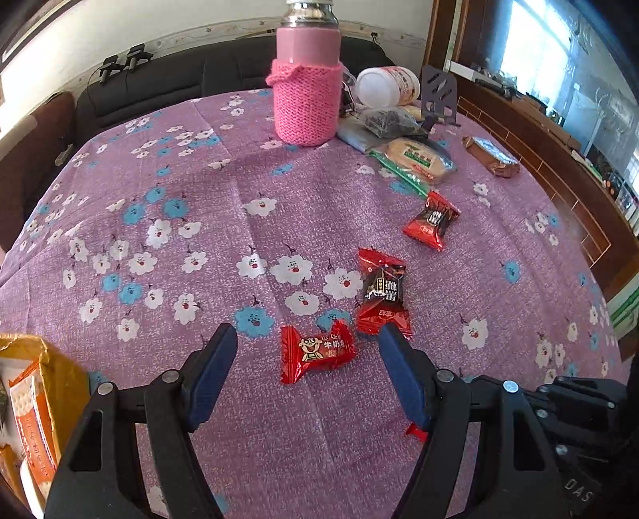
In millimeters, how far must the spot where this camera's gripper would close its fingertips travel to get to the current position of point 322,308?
26

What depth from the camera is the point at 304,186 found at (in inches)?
8.14

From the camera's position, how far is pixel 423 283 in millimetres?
166

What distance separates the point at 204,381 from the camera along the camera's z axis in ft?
0.243

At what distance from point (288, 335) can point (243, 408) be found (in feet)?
0.163

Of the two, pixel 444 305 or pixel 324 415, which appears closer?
pixel 324 415

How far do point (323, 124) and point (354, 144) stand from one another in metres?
0.048

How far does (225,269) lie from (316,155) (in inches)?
5.93

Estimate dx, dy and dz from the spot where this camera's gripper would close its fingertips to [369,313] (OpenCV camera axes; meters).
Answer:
(0.037, -0.004, 0.011)

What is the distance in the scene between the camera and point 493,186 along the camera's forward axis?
0.809 feet

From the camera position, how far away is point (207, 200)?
0.650ft

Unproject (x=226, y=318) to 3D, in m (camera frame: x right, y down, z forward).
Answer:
(-0.050, 0.035, 0.144)

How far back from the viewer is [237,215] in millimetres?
187

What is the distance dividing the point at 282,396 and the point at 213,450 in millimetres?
53

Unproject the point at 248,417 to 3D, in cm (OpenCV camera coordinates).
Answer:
(-3.2, 8.4, 11.2)

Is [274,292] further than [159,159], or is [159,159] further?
[159,159]

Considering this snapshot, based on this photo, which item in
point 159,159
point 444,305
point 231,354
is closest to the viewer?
point 231,354

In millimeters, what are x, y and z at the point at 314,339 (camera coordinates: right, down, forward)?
(4, 40, 123)

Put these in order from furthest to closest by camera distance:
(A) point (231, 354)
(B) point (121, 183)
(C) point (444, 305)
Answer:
(B) point (121, 183)
(C) point (444, 305)
(A) point (231, 354)

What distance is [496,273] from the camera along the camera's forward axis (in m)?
0.174

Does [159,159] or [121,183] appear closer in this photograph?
[121,183]

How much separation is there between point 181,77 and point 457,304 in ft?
4.537

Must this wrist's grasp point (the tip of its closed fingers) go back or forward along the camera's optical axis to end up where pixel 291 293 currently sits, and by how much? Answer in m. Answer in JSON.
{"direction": "forward", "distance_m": 0.027}

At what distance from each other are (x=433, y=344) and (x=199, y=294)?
0.159 meters

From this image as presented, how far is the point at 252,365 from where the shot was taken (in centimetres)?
12.9

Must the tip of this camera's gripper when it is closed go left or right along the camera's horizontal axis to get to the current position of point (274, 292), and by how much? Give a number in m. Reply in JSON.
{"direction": "left", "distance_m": 0.020}

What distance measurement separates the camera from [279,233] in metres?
0.184
